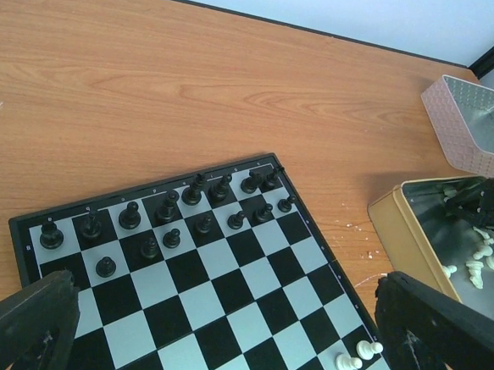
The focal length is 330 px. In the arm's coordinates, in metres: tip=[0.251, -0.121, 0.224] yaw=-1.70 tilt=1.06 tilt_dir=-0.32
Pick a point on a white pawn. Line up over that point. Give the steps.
White pawn: at (365, 349)
Where the gripper would land: (143, 356)
Offset right in the picture ≈ 0.197 m
Offset up in the picture ≈ 0.011 m
Picture right, in the arm's axes = (cos(yaw), sin(yaw)) = (cos(-1.70), sin(-1.70)) = (-0.129, -0.992)
Picture up, in the arm's axes = (-sin(yaw), cos(yaw)) = (0.992, -0.129)
Move = offset right · picture right + offset up · picture up = 0.197 · (-0.129, -0.992) + 0.011 · (0.992, -0.129) = (-0.015, -0.197) m
Target = tip + move = (0.251, -0.121) + (-0.015, -0.197) = (0.236, -0.318) m
Distance to move = √((-0.015)² + (-0.197)²) = 0.198 m
Lined up before moving (within 0.02 m)? 0.198 ≥ 0.02, so no
